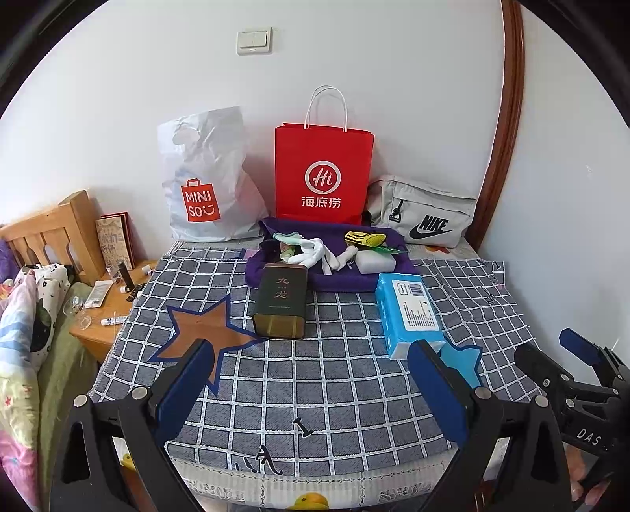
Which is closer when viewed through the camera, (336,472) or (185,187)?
(336,472)

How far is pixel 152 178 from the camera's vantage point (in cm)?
60.3

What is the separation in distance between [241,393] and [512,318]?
2.008 feet

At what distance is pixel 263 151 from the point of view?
0.599 m

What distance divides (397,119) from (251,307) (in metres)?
0.625

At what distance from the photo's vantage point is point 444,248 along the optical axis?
651 mm

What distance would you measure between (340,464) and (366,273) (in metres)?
0.380

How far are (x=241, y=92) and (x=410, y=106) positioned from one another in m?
0.464

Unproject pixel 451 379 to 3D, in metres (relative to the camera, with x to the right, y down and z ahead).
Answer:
(0.054, 0.040, 0.074)

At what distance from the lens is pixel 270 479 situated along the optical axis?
0.212 metres

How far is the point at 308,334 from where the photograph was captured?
39.5cm

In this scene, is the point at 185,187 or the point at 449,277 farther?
the point at 449,277

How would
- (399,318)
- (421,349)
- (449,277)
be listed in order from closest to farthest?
(421,349) < (399,318) < (449,277)

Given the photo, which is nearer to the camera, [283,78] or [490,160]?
[283,78]

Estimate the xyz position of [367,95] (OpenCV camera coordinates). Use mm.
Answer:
(153, -479, 510)

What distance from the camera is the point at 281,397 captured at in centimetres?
30.5

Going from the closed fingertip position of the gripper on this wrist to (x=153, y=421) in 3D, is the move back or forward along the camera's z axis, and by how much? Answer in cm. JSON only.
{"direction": "back", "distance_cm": 7.5}

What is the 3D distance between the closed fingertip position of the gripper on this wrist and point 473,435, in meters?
0.097

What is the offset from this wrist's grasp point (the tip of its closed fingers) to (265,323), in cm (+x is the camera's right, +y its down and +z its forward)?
(-6.9, 4.1, 23.0)

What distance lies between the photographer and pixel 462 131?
0.559 m

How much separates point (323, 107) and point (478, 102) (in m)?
0.521

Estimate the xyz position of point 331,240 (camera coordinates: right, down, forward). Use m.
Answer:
(0.051, -0.084, 0.605)

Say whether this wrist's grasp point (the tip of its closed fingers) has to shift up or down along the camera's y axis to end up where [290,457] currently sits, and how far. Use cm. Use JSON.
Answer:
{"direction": "down", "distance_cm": 19.5}

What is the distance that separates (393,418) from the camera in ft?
0.942

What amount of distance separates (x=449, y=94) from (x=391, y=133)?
9.83 inches

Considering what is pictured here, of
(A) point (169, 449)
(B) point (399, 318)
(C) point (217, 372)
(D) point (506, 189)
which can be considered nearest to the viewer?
(A) point (169, 449)

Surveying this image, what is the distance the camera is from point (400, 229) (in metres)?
0.617
